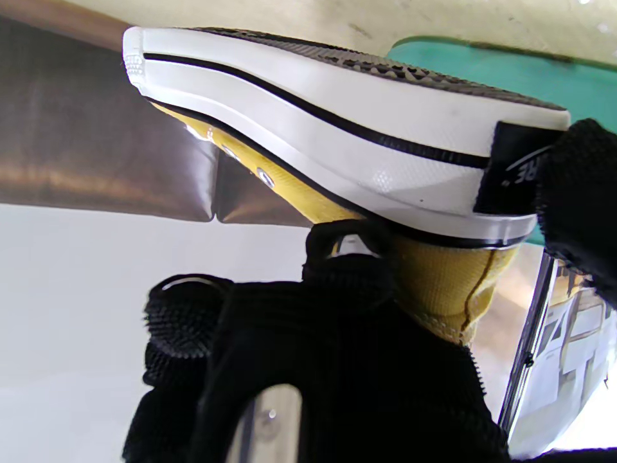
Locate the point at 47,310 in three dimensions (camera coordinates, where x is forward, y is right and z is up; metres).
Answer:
(0.410, -0.296, -0.090)

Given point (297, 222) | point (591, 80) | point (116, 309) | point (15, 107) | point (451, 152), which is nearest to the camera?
point (451, 152)

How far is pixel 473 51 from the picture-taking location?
10.28 inches

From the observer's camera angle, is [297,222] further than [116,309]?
Yes

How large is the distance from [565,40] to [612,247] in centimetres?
23.8

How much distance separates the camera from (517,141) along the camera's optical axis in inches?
3.35

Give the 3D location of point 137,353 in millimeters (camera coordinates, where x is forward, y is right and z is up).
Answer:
(468, -222, -158)

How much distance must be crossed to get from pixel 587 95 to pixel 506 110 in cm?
24.5

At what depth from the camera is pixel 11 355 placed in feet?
1.294

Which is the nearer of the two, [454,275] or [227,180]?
[454,275]

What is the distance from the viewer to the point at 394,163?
94 mm

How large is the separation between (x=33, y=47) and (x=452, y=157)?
0.455 meters

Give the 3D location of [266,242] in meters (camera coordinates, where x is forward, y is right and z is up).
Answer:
(0.545, -0.064, -0.017)

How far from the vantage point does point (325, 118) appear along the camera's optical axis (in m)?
0.099

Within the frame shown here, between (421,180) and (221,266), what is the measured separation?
17.86 inches

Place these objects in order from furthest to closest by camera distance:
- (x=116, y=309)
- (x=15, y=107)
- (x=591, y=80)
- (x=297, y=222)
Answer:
(x=297, y=222) → (x=116, y=309) → (x=15, y=107) → (x=591, y=80)

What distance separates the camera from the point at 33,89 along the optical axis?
0.372m

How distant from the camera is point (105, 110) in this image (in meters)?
0.409

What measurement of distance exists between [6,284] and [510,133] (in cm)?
48.7

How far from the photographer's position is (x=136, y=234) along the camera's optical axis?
1.471ft

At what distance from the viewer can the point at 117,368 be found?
0.457m

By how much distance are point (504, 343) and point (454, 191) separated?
0.978 m

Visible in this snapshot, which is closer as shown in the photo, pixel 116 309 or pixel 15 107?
pixel 15 107
